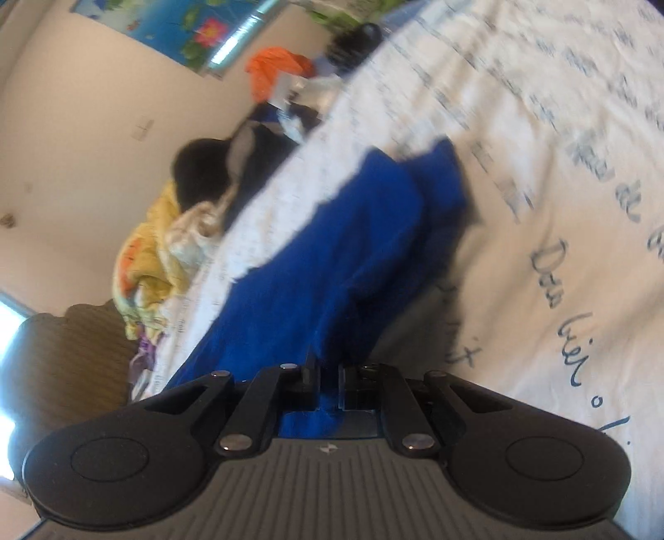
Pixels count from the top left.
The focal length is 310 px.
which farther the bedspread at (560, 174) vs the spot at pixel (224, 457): The bedspread at (560, 174).
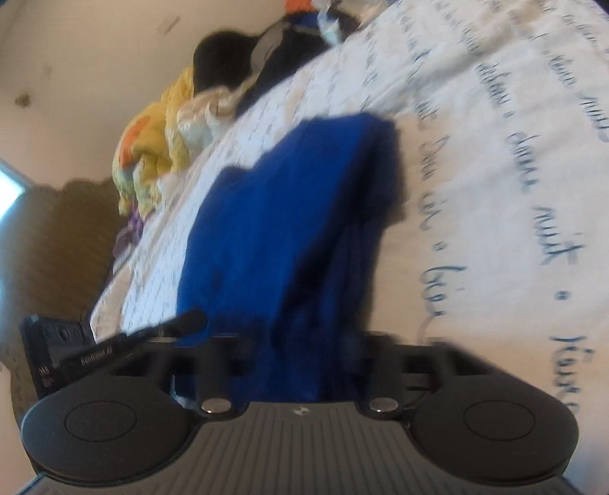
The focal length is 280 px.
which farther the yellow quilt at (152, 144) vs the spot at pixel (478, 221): The yellow quilt at (152, 144).
